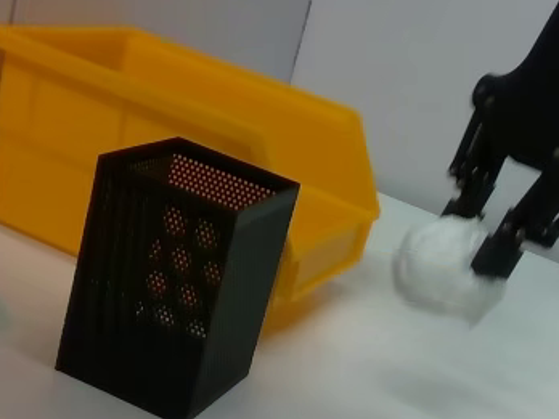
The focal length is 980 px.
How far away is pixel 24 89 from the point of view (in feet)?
1.956

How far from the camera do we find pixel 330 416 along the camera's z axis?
1.669 feet

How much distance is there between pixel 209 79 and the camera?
26.92 inches

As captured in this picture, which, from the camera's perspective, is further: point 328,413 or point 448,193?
point 448,193

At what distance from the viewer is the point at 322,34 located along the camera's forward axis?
3.152 ft

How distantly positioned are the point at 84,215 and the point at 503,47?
46.3 centimetres

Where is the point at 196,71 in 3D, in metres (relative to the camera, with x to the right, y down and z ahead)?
(-0.057, -0.096, 0.688)

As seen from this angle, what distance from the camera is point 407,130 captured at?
3.105 ft

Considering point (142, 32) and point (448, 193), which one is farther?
point (448, 193)

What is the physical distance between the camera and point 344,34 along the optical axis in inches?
37.48

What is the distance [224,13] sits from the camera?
824 millimetres

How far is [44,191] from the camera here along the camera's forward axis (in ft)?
2.009

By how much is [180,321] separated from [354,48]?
554 millimetres

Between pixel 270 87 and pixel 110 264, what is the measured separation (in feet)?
0.809

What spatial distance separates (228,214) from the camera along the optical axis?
1.405 feet

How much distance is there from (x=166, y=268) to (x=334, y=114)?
9.36 inches

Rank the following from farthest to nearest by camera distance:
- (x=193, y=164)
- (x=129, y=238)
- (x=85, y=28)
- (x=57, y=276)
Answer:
(x=85, y=28)
(x=57, y=276)
(x=193, y=164)
(x=129, y=238)

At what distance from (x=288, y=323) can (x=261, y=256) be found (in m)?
0.145

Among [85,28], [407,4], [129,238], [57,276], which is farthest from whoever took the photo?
[407,4]

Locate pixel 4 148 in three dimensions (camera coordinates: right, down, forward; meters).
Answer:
(-0.167, -0.037, 0.616)

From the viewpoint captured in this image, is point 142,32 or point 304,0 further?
point 304,0

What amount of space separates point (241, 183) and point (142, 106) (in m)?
0.095

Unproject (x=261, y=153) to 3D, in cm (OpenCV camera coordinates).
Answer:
(-1.0, -3.0, 52.8)
